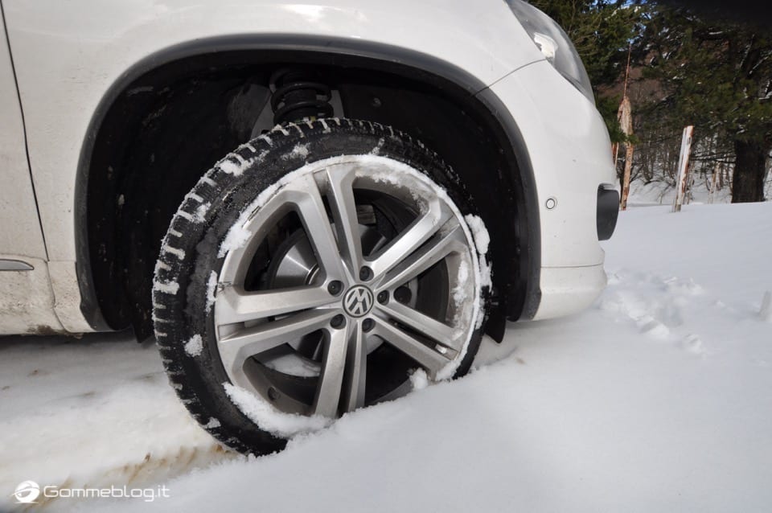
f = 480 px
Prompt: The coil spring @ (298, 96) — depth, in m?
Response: 1.004 metres

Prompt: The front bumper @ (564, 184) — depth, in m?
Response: 0.986 metres

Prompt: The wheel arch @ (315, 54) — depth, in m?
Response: 0.852 metres

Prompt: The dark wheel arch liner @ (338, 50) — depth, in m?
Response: 0.833 metres

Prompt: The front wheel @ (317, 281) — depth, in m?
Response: 0.931 metres

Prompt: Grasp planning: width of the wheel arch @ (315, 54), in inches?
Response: 32.6 inches

